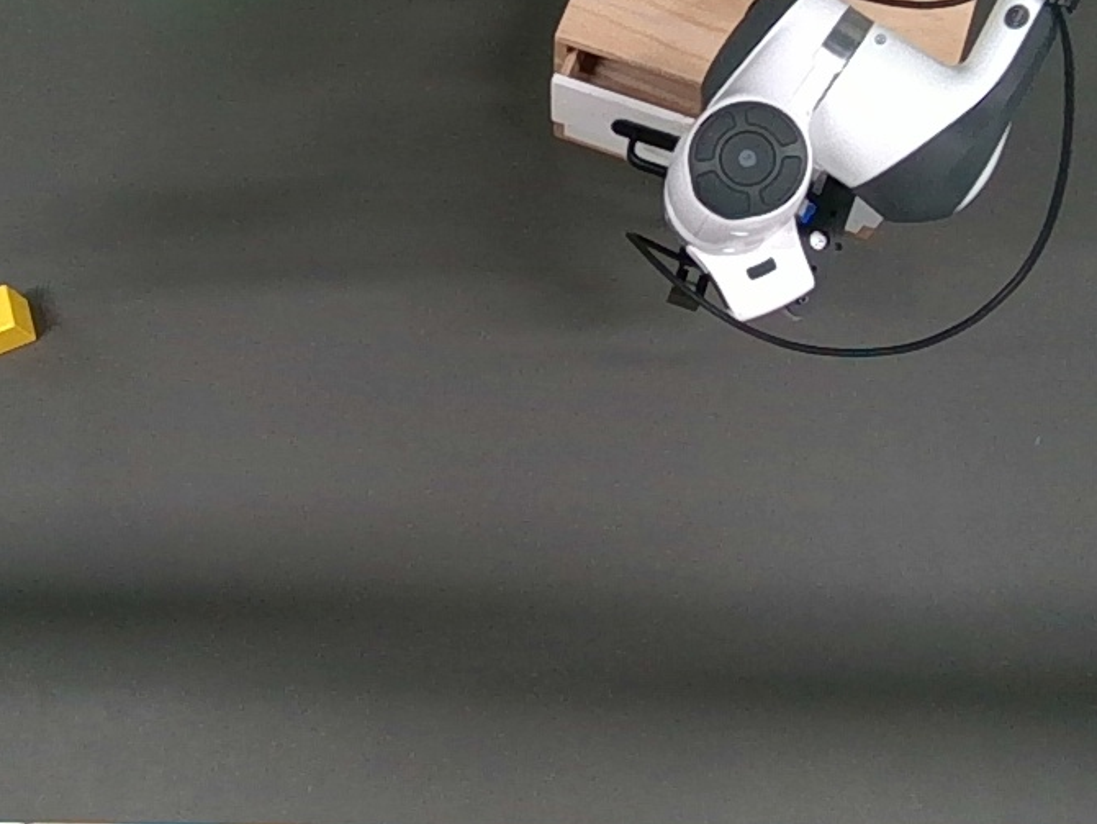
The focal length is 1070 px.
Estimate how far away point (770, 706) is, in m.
0.954
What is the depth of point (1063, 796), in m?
0.917
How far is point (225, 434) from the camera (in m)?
1.059
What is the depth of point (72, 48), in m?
1.220
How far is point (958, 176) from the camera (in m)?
0.632
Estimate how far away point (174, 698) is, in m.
0.976
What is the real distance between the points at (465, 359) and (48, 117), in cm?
54.7
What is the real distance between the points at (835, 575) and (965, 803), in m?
0.208
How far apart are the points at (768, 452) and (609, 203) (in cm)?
29.9
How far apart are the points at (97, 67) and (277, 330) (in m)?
0.385
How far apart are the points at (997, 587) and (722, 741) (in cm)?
28.9
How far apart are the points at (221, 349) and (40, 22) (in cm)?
46.4
